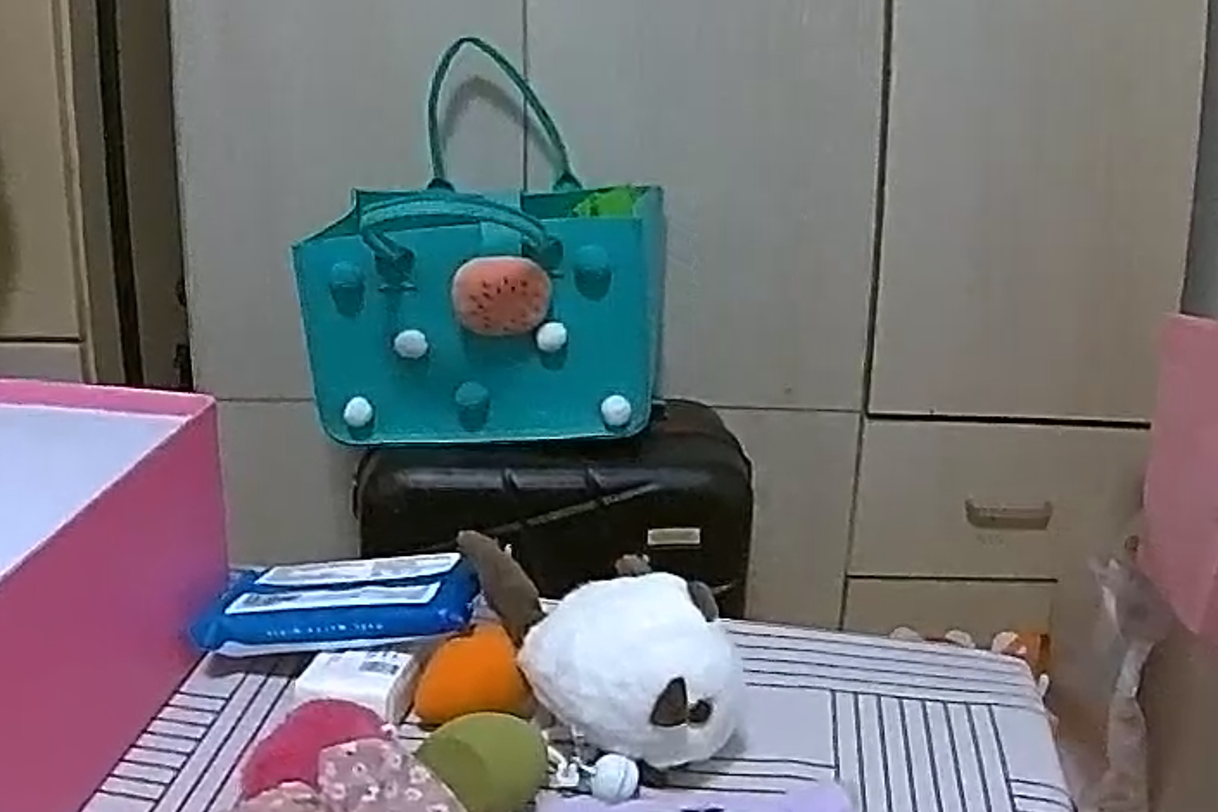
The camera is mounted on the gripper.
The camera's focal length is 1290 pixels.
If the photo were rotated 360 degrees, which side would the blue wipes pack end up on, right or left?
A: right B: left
B: left
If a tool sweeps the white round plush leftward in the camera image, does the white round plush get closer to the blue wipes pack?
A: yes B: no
A: yes
